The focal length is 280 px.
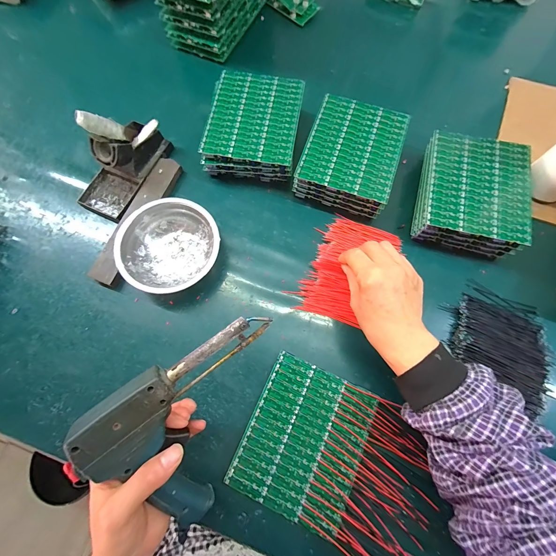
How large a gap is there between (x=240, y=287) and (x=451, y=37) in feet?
2.200

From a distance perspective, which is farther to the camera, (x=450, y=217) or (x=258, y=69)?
(x=258, y=69)

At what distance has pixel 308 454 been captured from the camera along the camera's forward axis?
11.94 inches

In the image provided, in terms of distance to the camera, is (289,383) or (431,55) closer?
(289,383)

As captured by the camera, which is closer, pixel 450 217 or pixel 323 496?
pixel 323 496

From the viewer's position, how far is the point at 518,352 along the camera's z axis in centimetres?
33.0

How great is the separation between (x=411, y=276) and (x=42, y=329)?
445 mm

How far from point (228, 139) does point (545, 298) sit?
0.476 meters

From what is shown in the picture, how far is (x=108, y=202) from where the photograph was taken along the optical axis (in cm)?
40.4

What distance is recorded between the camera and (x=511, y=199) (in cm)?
35.0

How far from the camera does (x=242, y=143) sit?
1.251 ft

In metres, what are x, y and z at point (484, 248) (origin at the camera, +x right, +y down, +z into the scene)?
(0.270, -0.038, 0.364)

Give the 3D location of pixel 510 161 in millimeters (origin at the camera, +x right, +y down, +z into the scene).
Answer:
(305, -153, 365)

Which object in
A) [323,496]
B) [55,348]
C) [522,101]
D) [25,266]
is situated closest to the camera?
[323,496]

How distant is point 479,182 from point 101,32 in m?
0.738

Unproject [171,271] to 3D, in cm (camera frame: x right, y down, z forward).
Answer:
(-14.6, -0.9, 37.9)

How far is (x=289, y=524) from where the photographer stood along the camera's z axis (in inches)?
11.52

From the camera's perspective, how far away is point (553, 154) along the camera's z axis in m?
0.363

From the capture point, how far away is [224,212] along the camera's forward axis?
16.08 inches

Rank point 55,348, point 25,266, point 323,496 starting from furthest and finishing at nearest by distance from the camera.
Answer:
point 25,266, point 55,348, point 323,496

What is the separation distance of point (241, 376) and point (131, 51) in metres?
0.666

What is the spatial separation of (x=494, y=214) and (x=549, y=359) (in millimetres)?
184

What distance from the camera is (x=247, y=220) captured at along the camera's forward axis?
405mm
